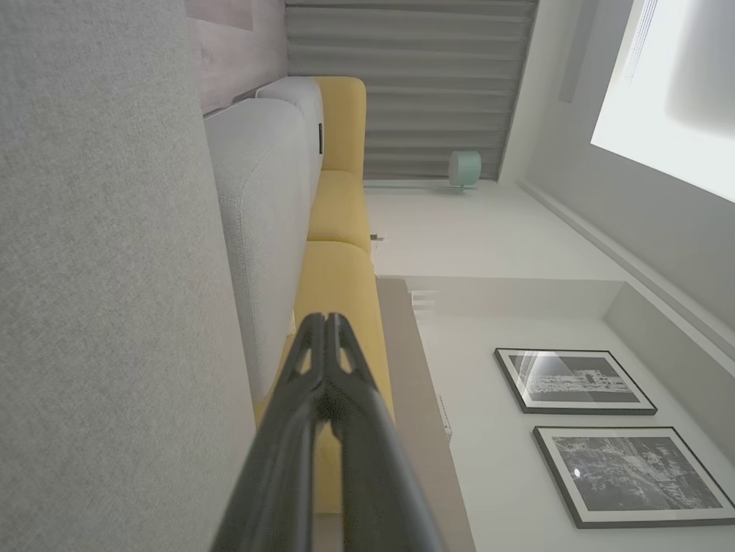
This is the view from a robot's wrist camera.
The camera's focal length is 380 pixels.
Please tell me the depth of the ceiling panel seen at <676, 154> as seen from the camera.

2.252m

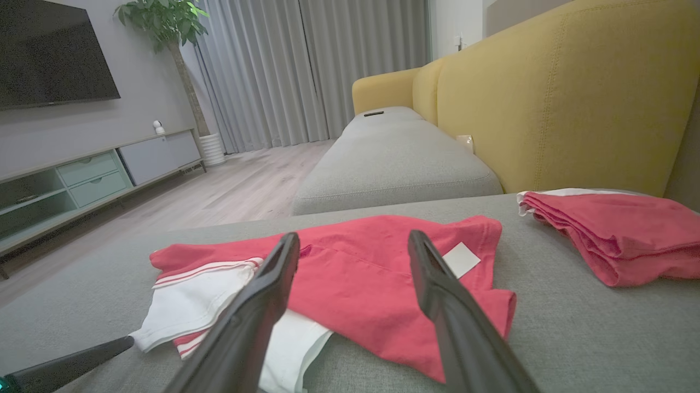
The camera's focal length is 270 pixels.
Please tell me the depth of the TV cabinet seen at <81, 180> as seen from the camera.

1.774m

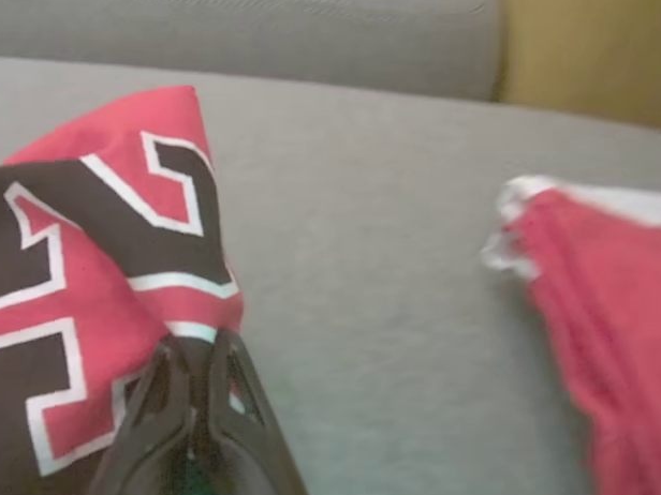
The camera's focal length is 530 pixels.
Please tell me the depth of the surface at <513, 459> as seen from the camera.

0.178m

